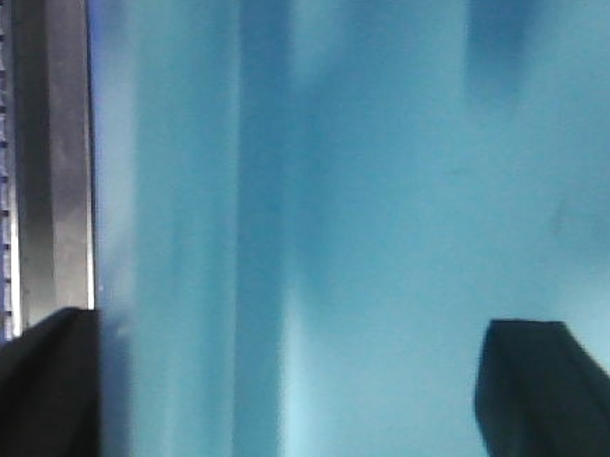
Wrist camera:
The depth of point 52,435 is 8.1 cm.
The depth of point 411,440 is 18.8 cm.
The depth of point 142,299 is 19.2 cm.
